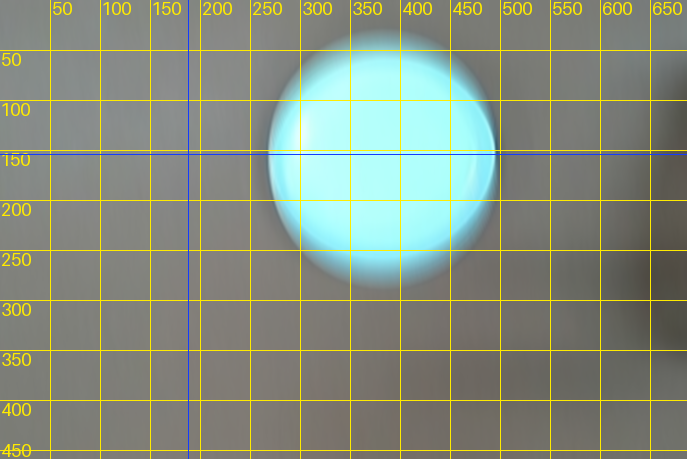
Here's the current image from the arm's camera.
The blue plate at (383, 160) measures 18.8 cm across.
